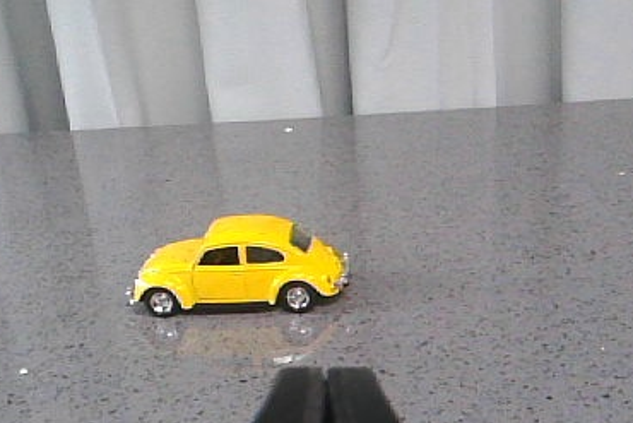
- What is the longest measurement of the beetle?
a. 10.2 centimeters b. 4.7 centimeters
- a.
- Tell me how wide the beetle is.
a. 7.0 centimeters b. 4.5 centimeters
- b.
